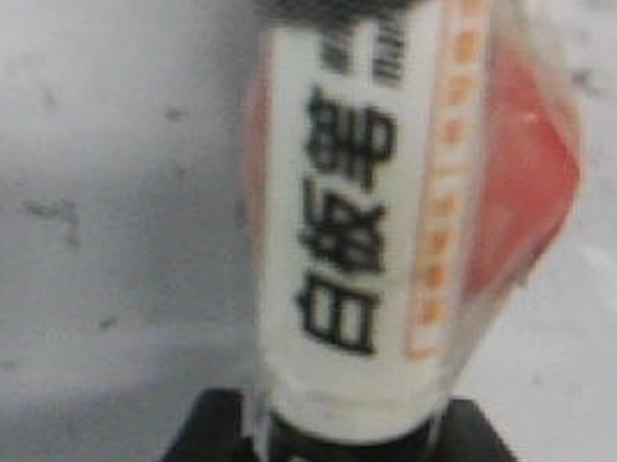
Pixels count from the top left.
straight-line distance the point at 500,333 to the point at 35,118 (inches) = 2
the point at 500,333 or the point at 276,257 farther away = point at 500,333
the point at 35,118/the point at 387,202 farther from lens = point at 35,118
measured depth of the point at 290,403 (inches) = 4
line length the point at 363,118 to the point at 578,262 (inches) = 2
